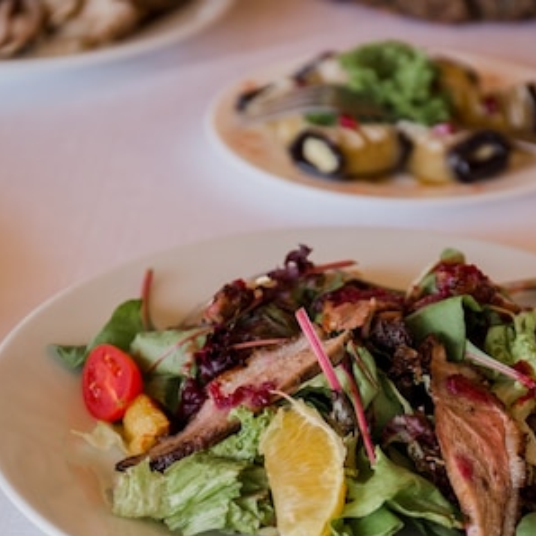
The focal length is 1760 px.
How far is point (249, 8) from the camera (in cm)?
110.0
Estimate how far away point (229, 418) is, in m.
0.646
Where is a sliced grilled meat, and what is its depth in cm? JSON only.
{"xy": [240, 394], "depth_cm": 64.4}
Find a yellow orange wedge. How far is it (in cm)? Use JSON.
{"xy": [303, 475], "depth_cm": 61.9}
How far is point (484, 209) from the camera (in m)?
0.863
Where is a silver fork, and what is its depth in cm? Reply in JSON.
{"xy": [375, 110], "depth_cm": 89.1}
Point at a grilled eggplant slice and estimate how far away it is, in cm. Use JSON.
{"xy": [349, 151], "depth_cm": 86.1}
